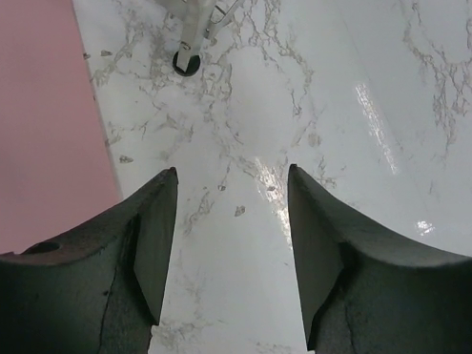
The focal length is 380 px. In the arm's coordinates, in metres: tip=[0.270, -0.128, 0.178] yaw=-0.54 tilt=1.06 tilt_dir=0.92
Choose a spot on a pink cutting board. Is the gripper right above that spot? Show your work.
Pink cutting board: at (1, 89)
Going straight down, the gripper lands at: (195, 184)
Gap right in the image: about -0.153 m
Gap up in the image: about 0.073 m
Image right, in the arm's axes = (cos(yaw), sin(yaw)) = (cos(-0.54), sin(-0.54)) = (0.858, -0.514)
Image up, in the arm's axes = (-sin(yaw), cos(yaw)) = (0.514, 0.858)
Move = gap right * image right + gap up * image up = -0.153 * (0.858, -0.514) + 0.073 * (0.514, 0.858) = (-0.094, 0.141) m
Goal = tip + move = (0.270, -0.128) + (-0.094, 0.141) = (0.176, 0.013) m
Distance to move = sqrt((-0.094)^2 + 0.141^2) = 0.169 m
Lined up (within 0.02 m)? 0.169 >= 0.02, so no
